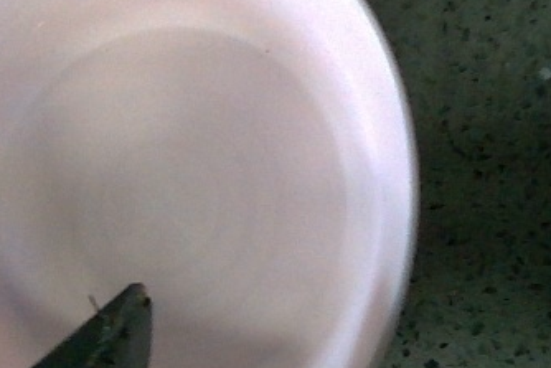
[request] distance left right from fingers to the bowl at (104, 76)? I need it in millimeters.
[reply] left: 58
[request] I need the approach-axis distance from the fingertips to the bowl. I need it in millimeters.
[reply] 61
